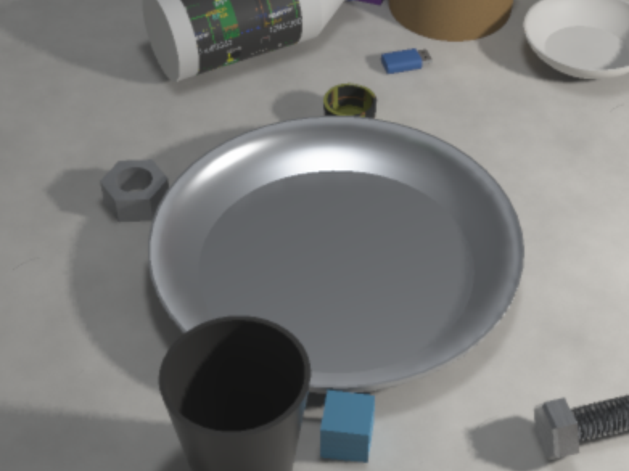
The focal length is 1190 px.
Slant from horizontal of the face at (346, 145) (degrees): 34
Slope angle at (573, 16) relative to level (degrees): 41
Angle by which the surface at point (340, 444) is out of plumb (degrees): 0
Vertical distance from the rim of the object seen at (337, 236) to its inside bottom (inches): 1.0
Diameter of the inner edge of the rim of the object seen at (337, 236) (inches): 9.1
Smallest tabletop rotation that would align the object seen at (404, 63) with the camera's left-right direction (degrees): 16
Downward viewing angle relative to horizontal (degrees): 46
